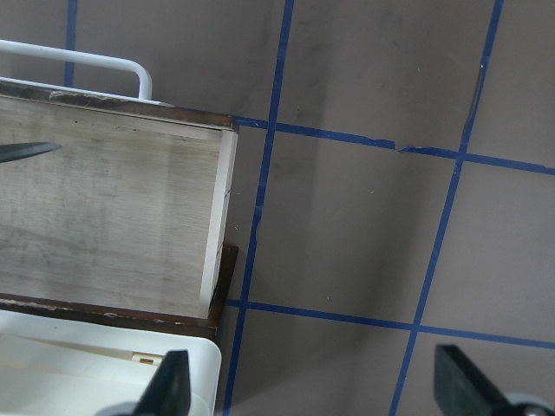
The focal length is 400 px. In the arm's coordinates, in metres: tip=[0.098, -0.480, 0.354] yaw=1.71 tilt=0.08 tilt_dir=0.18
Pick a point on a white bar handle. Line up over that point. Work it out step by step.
White bar handle: pixel (10, 47)
Where the gripper would land: (288, 205)
Offset right in the picture: about -0.229 m
Offset up in the picture: about 0.162 m
Picture right, in the arm's axes = (cos(yaw), sin(yaw)) = (cos(1.71), sin(1.71)) = (-0.139, 0.990)
Picture up, in the arm's axes = (-sin(yaw), cos(yaw)) = (-0.990, -0.139)
Move = offset right * picture right + offset up * picture up = -0.229 * (-0.139, 0.990) + 0.162 * (-0.990, -0.139) = (-0.129, -0.249) m
Target = tip + move = (0.098, -0.480) + (-0.129, -0.249) = (-0.031, -0.729) m
Length of the move = sqrt((-0.129)^2 + (-0.249)^2) = 0.280 m
Lined up already (within 0.02 m)? 0.280 >= 0.02, so no
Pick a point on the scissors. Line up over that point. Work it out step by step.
Scissors: pixel (18, 151)
Where the gripper would land: (288, 205)
Offset right in the picture: about -0.248 m
Offset up in the picture: about 0.077 m
Picture right, in the arm's axes = (cos(yaw), sin(yaw)) = (cos(1.71), sin(1.71)) = (-0.139, 0.990)
Picture up, in the arm's axes = (-sin(yaw), cos(yaw)) = (-0.990, -0.139)
Move = offset right * picture right + offset up * picture up = -0.248 * (-0.139, 0.990) + 0.077 * (-0.990, -0.139) = (-0.042, -0.256) m
Target = tip + move = (0.098, -0.480) + (-0.042, -0.256) = (0.056, -0.736) m
Length of the move = sqrt((-0.042)^2 + (-0.256)^2) = 0.259 m
Lined up already (within 0.02 m)? 0.259 >= 0.02, so no
